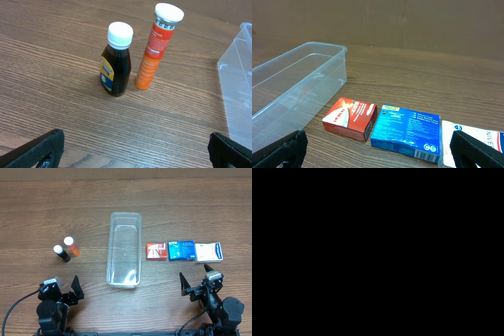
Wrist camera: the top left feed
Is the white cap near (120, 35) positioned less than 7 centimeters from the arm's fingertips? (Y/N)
N

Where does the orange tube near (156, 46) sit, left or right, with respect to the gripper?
Right

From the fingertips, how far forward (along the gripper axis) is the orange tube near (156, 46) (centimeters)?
Approx. 13.0 centimeters

